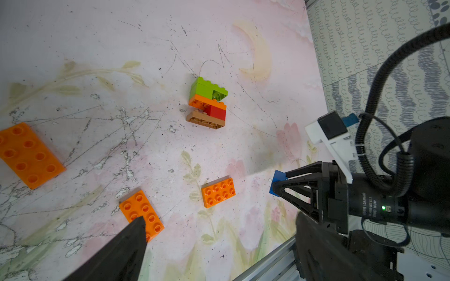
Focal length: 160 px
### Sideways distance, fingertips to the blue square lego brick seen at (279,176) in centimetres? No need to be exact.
11 centimetres to the right.

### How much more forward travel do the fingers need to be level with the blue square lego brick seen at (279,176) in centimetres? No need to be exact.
About 17 centimetres.

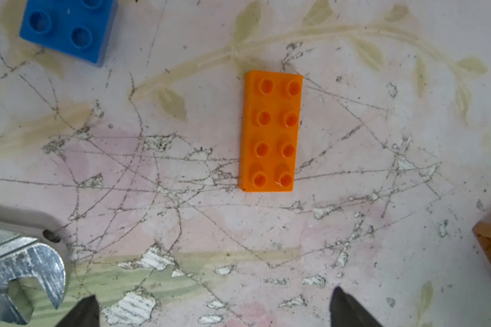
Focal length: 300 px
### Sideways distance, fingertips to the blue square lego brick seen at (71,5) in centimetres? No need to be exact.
6 centimetres to the left.

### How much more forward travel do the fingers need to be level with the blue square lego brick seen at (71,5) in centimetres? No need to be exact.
About 7 centimetres.

